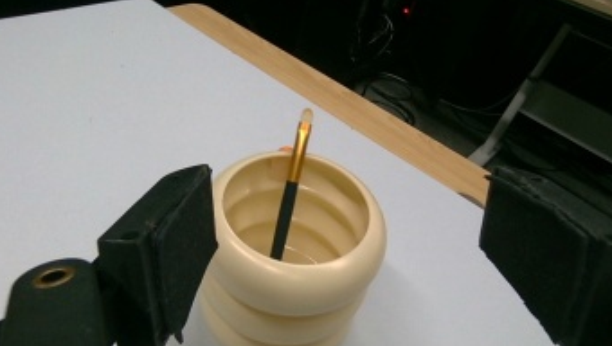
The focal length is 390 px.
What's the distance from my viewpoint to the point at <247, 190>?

About 24.4 cm

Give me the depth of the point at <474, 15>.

About 155.0 cm

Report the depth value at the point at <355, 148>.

About 41.9 cm

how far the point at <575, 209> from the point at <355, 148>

About 34.6 cm

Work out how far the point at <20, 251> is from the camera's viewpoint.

About 27.1 cm

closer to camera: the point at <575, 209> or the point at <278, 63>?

The point at <575, 209>

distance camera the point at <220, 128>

About 40.4 cm

